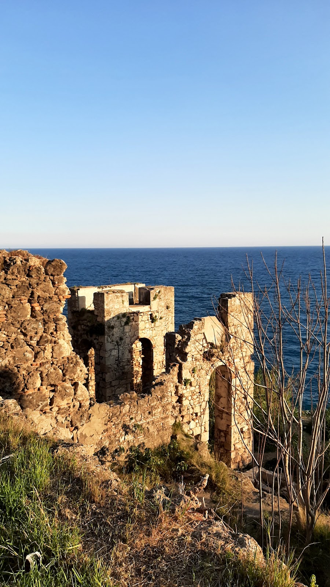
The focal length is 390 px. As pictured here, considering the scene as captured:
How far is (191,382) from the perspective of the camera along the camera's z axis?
11.2 metres

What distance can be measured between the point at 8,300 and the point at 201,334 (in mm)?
5826

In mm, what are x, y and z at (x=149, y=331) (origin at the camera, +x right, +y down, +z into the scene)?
(-582, 1452, 15008)

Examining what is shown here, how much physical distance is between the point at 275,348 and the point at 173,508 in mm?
2543

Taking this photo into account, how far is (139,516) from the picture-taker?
4289 millimetres

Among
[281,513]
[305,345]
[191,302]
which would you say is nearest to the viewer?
[305,345]

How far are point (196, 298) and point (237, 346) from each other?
1596 inches

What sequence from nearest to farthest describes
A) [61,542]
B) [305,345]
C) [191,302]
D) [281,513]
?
[61,542] < [305,345] < [281,513] < [191,302]

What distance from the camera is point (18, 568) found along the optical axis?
10.9ft

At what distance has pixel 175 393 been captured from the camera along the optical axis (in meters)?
10.9

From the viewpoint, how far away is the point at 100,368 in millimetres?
13281

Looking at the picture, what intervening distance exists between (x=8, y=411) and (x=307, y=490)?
4.71 m

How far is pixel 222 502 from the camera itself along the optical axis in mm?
8281

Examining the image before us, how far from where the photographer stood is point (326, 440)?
44.0 ft

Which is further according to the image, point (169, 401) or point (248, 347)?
point (248, 347)

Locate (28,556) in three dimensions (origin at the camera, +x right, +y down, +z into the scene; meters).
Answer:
(-1.13, 2.18, 3.25)

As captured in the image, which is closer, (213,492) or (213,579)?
(213,579)

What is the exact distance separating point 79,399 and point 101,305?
5063mm

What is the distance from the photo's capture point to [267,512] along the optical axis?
857 cm

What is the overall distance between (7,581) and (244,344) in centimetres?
976

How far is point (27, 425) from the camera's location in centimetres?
602

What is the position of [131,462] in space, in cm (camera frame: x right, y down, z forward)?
(-76, 385, 897)

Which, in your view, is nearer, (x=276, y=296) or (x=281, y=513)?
(x=276, y=296)
